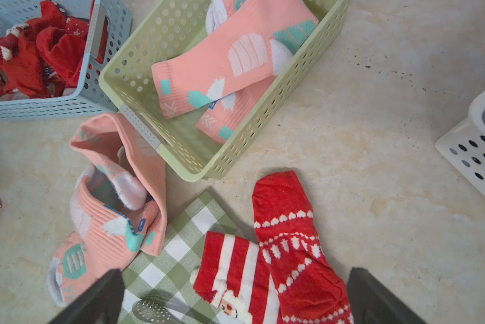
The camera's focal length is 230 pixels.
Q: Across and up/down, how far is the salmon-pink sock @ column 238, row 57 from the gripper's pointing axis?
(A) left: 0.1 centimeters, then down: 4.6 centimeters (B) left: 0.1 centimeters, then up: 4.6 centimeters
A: (B)
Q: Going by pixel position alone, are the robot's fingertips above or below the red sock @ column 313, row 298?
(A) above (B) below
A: (A)
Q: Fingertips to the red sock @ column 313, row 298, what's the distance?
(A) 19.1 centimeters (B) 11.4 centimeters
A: (A)
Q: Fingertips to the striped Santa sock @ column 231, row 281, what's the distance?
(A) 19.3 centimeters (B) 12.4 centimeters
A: (A)
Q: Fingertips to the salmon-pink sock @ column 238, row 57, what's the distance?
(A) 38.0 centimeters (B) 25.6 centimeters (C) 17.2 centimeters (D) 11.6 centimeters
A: (B)
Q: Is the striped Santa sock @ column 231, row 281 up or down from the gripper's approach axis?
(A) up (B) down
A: (B)
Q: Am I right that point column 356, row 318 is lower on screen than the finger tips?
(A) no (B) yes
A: (B)
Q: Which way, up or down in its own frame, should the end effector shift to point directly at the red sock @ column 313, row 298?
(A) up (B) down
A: (B)
